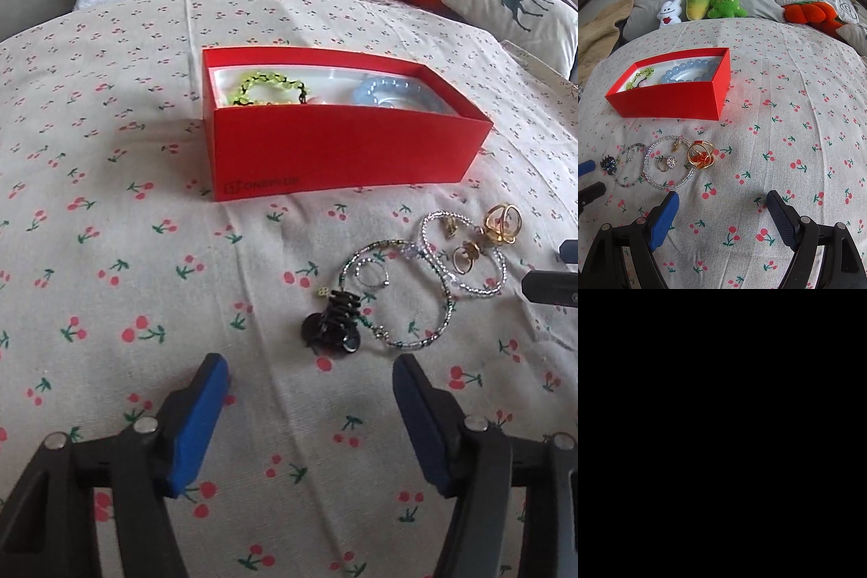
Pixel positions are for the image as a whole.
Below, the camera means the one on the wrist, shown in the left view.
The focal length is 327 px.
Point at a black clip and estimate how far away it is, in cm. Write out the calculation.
Location: (333, 325)
Edges: (330, 353), (331, 290)
Size in the image = sqrt((331 - 330)^2 + (353 - 290)^2) = 63 px
True size ≈ 2.6 cm
Depth = focal length * true size / size in the image = 327 * 2.6 / 63 = 13.5 cm
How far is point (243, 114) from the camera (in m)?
0.128
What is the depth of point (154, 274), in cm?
13.2
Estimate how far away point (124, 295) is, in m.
0.125
